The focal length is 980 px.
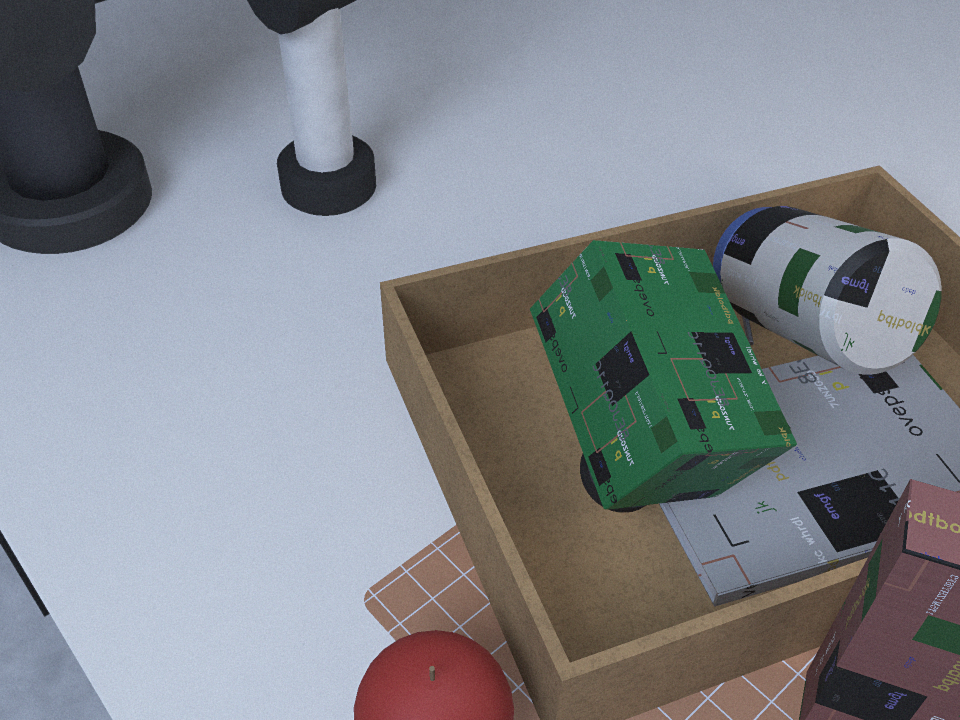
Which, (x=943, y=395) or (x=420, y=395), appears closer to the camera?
(x=420, y=395)

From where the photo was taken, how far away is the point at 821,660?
0.510 meters

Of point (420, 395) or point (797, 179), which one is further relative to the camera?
point (797, 179)

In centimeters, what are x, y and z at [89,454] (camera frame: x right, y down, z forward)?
(-25.8, 6.2, 65.0)

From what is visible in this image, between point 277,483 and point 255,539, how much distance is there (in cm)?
4.3

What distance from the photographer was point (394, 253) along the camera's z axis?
31.34 inches

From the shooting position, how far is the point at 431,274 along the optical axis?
0.663 metres

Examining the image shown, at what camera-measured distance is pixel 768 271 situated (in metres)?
0.647

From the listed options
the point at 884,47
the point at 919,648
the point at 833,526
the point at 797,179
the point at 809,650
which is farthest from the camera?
the point at 884,47

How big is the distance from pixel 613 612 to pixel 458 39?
2.245 feet

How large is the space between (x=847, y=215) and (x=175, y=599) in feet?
1.861

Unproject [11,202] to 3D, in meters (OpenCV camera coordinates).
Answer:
(-0.371, -0.125, 0.780)

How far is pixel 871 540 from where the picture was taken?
0.589 m

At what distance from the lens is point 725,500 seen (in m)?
0.608

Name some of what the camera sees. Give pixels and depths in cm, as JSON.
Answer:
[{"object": "box", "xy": [657, 375], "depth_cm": 52.4}]

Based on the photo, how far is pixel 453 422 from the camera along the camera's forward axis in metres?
0.572

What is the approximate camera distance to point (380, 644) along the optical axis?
1.829ft

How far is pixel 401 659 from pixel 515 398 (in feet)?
0.810
